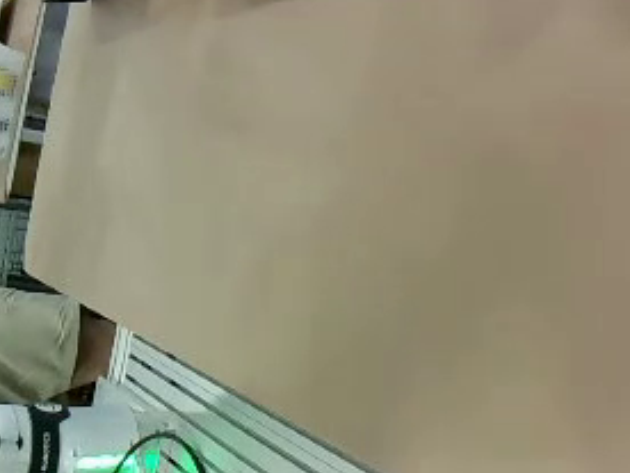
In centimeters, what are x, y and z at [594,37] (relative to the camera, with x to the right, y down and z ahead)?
(14.1, -10.0, 39.1)

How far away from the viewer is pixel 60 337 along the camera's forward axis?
5.544ft

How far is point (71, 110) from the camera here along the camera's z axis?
105.3 centimetres

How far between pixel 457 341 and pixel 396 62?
0.610 feet

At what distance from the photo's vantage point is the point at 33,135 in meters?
2.073

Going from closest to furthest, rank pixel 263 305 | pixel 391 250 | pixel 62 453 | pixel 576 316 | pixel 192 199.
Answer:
pixel 576 316, pixel 391 250, pixel 263 305, pixel 192 199, pixel 62 453

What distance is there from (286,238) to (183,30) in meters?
0.307

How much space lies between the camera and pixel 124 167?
87.0 cm

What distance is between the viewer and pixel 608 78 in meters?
0.382

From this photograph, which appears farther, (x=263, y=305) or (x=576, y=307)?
(x=263, y=305)

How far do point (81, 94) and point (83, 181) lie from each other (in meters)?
0.136

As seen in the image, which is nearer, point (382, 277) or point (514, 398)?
point (514, 398)

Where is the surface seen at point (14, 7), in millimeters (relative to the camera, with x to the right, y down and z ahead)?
(-836, -675, 2203)

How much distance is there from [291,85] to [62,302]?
1267 mm

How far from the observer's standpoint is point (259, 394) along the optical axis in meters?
0.585

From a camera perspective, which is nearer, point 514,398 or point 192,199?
point 514,398

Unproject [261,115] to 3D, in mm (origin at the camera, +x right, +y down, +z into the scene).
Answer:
(-41, -96, 648)

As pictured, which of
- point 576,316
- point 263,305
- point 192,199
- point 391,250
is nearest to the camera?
point 576,316

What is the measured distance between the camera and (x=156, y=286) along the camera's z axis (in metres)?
0.752

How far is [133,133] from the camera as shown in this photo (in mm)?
861

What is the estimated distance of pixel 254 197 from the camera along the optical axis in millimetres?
635

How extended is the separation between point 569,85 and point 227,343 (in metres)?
0.344

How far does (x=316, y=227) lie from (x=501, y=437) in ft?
0.704
